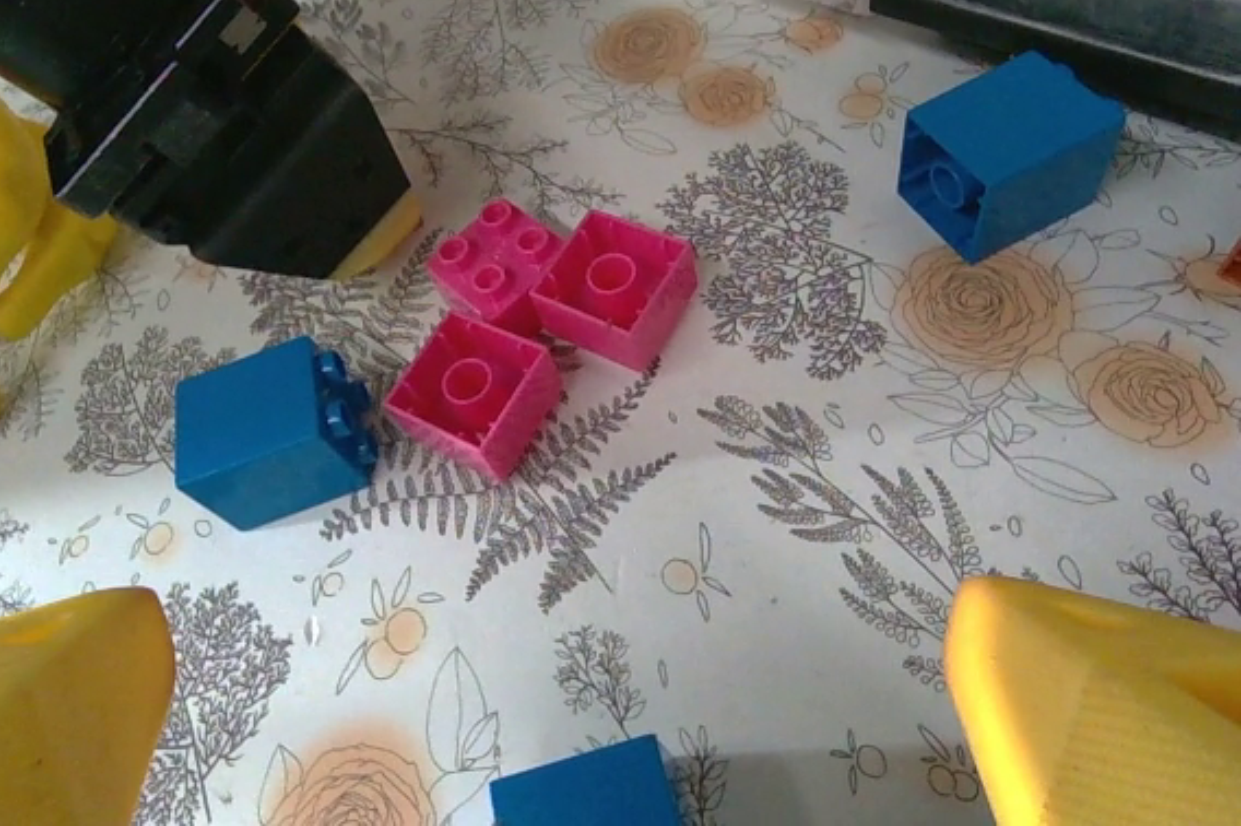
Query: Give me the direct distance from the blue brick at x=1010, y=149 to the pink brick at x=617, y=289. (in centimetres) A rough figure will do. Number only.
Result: 10
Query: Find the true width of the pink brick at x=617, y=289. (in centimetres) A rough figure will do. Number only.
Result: 4
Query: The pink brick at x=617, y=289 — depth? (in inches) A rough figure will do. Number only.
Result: 9
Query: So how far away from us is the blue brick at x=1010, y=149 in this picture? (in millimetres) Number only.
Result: 203
